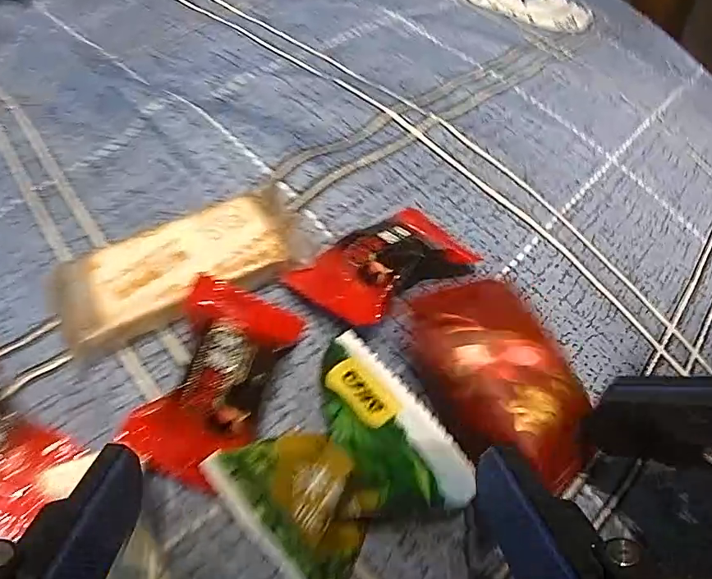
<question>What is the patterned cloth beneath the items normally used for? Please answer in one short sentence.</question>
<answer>It is normally used to cover and protect a surface such as a table or a bed.</answer>
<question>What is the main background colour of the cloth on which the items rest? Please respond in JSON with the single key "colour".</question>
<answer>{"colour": "blue"}</answer>
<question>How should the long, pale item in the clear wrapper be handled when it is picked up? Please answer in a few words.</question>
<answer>Grip it gently to avoid crushing it.</answer>
<question>How far are the spot @ (x=351, y=473) and the point at (x=164, y=0) from each other (meters)?</question>
<answer>0.32 meters</answer>
